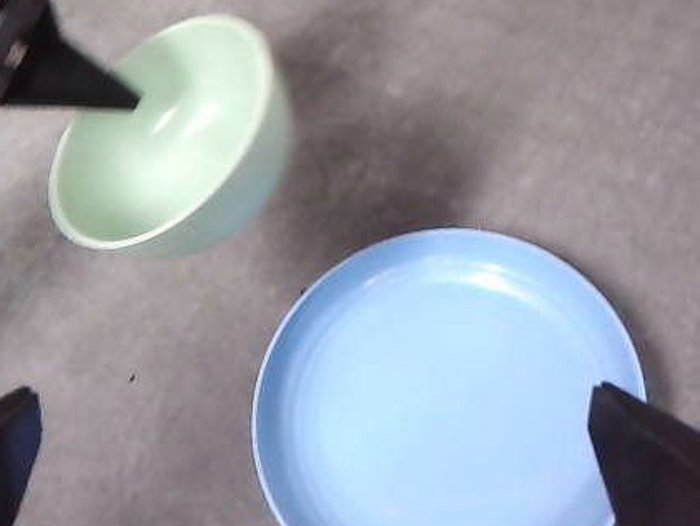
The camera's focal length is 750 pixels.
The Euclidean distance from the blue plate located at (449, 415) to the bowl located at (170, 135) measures 21.9 cm.
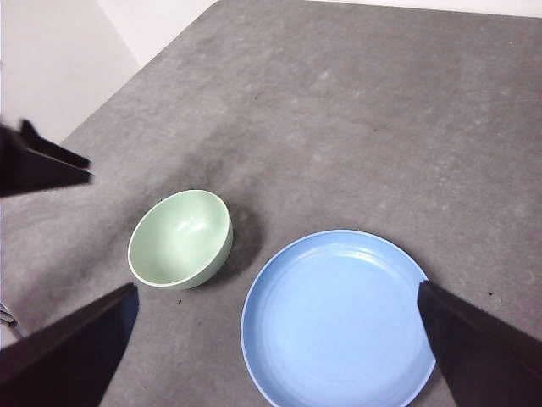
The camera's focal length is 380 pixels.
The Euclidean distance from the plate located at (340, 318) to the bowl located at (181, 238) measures 24.8 cm.
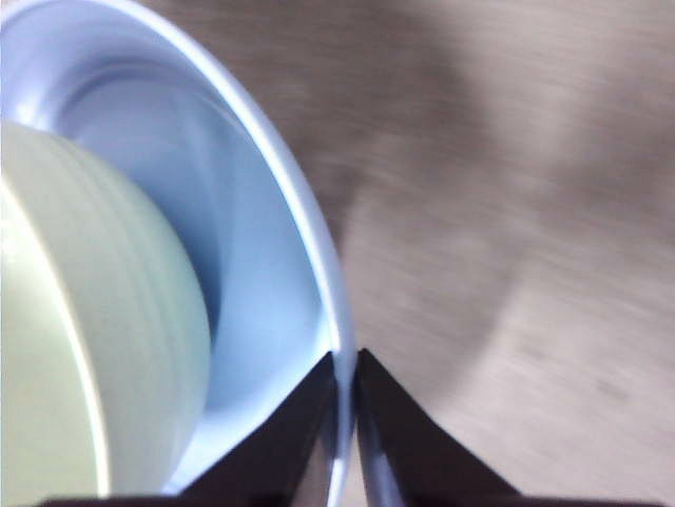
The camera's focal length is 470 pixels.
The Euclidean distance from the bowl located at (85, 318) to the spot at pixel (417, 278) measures 10.1 cm.
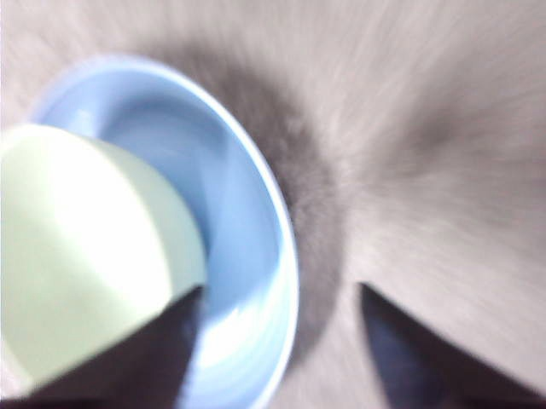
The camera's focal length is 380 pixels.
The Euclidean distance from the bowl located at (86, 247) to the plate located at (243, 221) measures 8.1 cm.
